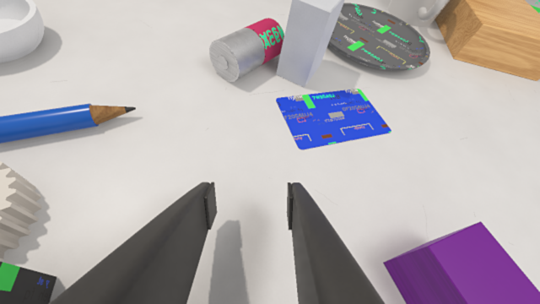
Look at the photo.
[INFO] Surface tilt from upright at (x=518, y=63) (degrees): 0
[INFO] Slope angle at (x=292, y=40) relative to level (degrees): 90
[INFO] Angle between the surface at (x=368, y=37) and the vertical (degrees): 90
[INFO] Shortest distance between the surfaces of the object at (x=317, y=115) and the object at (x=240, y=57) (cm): 3.2
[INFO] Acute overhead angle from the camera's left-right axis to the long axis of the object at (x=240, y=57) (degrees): 51
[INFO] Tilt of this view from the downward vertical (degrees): 36
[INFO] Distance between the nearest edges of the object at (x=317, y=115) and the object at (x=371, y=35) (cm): 3.2
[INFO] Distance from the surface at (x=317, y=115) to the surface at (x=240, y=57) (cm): 7.5
